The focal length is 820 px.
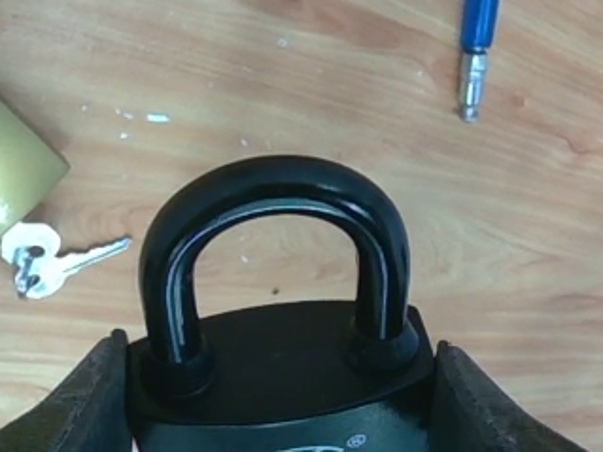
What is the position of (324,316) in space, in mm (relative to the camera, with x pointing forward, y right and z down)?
(145, 4, 16)

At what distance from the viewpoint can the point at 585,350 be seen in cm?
53.0

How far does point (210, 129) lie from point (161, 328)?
189mm

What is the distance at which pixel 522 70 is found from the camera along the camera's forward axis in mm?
374

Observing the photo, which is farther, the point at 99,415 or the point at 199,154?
the point at 199,154

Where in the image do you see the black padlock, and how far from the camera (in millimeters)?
(282,437), 125 millimeters

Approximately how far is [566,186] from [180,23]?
0.241 meters

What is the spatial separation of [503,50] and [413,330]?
25.2 cm

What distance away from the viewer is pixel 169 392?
129 mm

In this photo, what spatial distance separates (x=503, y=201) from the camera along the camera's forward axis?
41.3 cm

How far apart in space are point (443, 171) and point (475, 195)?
0.029m

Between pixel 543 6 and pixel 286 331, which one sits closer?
pixel 286 331

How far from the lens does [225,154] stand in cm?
31.5

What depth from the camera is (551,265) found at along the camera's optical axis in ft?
1.519

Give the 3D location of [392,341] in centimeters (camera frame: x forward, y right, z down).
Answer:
(13.4, 1.5, 1.9)

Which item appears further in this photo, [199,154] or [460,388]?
[199,154]

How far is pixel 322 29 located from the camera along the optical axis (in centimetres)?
31.0

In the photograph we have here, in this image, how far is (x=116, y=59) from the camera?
0.275 meters
